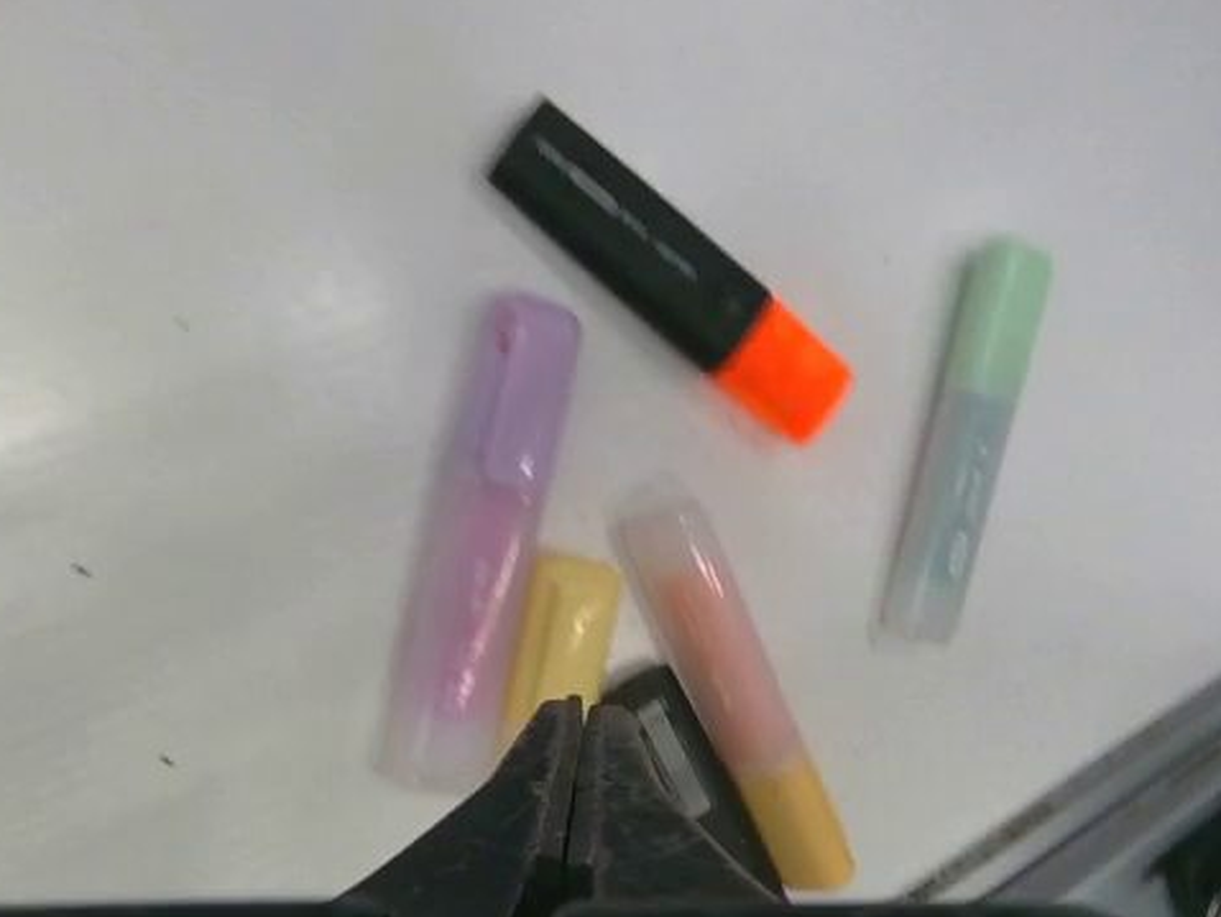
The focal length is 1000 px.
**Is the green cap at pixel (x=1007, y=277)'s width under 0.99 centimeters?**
no

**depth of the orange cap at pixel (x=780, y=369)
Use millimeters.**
around 255 millimeters

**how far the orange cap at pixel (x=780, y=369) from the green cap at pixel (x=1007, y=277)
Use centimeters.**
around 8.4 centimeters

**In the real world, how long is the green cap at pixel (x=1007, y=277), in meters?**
around 0.046 meters

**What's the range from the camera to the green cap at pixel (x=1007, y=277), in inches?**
around 11.2 inches

